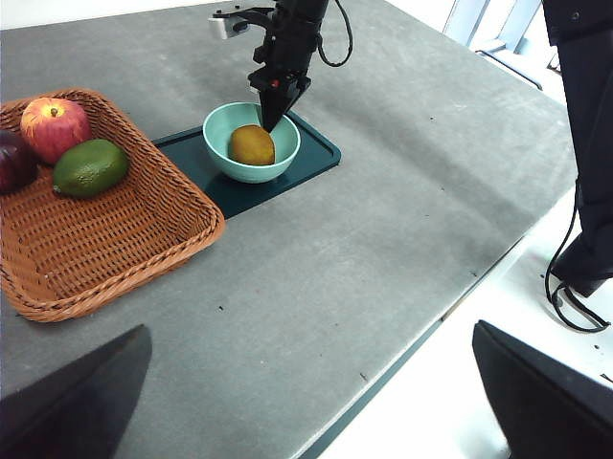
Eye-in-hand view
Input: camera to the dark tray distance pls
Output: 0.648 m
Input: camera to the green fruit at pixel 94,164 distance pls
Output: 0.463 m
Input: camera to the mint-teal bowl distance pls
Output: 0.572 m
